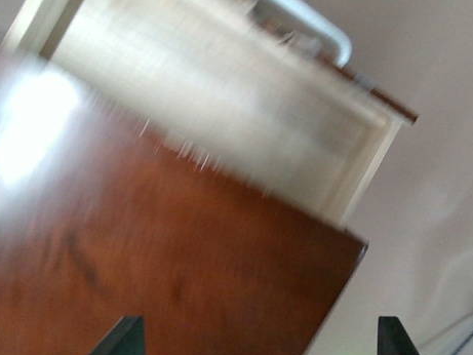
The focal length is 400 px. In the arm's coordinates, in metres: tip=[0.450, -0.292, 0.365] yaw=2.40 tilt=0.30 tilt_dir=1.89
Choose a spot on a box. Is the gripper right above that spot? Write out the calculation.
Box: pixel (140, 264)
Going straight down, the gripper lands at: (218, 207)
Offset right in the image ≈ -0.065 m
Offset up in the image ≈ -0.039 m
Image right, in the arm's axes = (cos(yaw), sin(yaw)) = (cos(2.40), sin(2.40)) = (-0.737, 0.675)
Image up, in the arm's axes = (-sin(yaw), cos(yaw)) = (-0.675, -0.737)
Move = offset right × image right + offset up × image up = -0.065 × (-0.737, 0.675) + (-0.039) × (-0.675, -0.737) = (0.074, -0.015) m
New position = tip + move = (0.450, -0.292) + (0.074, -0.015) = (0.524, -0.307) m
Length of the move = √(0.074² + (-0.015)²) = 0.076 m
Lined up (within 0.02 m)? 0.076 ≥ 0.02, so no
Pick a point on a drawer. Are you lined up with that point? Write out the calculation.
Drawer: pixel (222, 99)
Going straight down, the gripper lands at: (218, 207)
Offset right in the image ≈ 0.016 m
Offset up in the image ≈ 0.083 m
Image right, in the arm's axes = (cos(yaw), sin(yaw)) = (cos(2.40), sin(2.40)) = (-0.737, 0.675)
Image up, in the arm's axes = (-sin(yaw), cos(yaw)) = (-0.675, -0.737)
Move = offset right × image right + offset up × image up = 0.016 × (-0.737, 0.675) + 0.083 × (-0.675, -0.737) = (-0.068, -0.050) m
New position = tip + move = (0.450, -0.292) + (-0.068, -0.050) = (0.382, -0.342) m
Length of the move = √((-0.068)² + (-0.050)²) = 0.084 m
Lined up (within 0.02 m)? 0.084 ≥ 0.02, so no
